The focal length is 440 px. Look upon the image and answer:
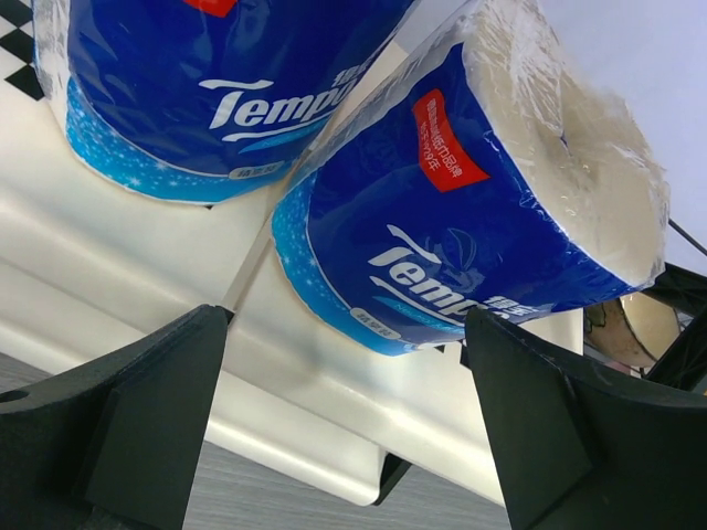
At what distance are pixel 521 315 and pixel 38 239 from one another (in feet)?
0.528

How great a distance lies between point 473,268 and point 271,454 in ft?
0.986

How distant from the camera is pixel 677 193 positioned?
1.822ft

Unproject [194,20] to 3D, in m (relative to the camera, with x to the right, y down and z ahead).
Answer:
(-0.038, -0.058, 0.102)

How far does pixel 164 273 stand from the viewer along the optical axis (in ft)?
0.533

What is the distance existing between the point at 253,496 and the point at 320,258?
294mm

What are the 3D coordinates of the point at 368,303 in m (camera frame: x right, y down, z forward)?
(0.005, 0.013, 0.159)

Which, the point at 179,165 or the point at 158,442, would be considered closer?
the point at 158,442

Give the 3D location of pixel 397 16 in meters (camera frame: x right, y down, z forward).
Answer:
(0.012, -0.072, 0.124)

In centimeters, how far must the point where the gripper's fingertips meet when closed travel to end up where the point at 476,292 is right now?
4.5

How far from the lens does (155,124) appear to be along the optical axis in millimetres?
132

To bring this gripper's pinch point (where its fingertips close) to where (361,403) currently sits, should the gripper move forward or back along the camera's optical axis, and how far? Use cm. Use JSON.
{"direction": "forward", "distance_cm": 4.1}

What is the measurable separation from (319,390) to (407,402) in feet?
0.155

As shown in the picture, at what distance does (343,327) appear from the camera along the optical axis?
0.591 feet

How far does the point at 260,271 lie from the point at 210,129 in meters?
0.068

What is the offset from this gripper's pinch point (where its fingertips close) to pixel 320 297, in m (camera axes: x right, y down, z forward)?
(-0.010, -0.006, 0.020)

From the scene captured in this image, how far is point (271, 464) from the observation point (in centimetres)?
36.5

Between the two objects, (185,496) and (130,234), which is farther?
(130,234)

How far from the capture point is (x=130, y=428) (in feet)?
0.282

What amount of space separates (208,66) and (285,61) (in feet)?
0.067

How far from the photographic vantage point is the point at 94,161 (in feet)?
0.508

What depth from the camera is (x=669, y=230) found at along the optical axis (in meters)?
0.613

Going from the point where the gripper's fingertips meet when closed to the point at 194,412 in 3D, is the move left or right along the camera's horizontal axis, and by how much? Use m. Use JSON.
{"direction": "left", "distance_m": 0.041}

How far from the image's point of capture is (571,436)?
80 mm

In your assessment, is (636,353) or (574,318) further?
(636,353)

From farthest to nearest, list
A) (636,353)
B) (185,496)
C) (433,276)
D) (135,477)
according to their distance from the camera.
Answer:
1. (636,353)
2. (433,276)
3. (185,496)
4. (135,477)

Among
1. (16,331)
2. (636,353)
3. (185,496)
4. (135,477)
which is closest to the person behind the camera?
(135,477)
